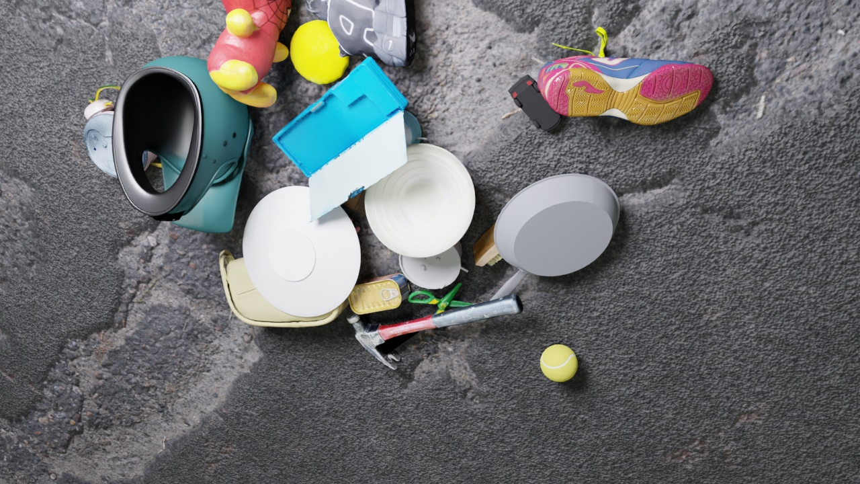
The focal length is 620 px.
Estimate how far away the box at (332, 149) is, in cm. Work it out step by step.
Edges: (370, 57), (310, 220)
Real size ≈ 27.0 cm
Apparent size = √((370 - 310)² + (220 - 57)²) = 174 px
Distance from the camera = focal length × real size / apparent size = 620 × 27.0 / 174 = 96.2 cm
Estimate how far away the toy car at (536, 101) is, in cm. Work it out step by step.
Edges: (517, 81), (553, 129)
Real size ≈ 8.9 cm
Apparent size = √((553 - 517)² + (129 - 81)²) = 60 px
Distance from the camera = focal length × real size / apparent size = 620 × 8.9 / 60 = 92.0 cm
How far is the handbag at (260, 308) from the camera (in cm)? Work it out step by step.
Edges: (218, 254), (345, 309)
Real size ≈ 25.4 cm
Apparent size = √((345 - 218)² + (309 - 254)²) = 138 px
Distance from the camera = focal length × real size / apparent size = 620 × 25.4 / 138 = 114.1 cm
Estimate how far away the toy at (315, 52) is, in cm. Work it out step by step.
Edges: (300, 26), (334, 81)
Real size ≈ 10.0 cm
Apparent size = √((334 - 300)² + (81 - 26)²) = 65 px
Distance from the camera = focal length × real size / apparent size = 620 × 10.0 / 65 = 95.4 cm
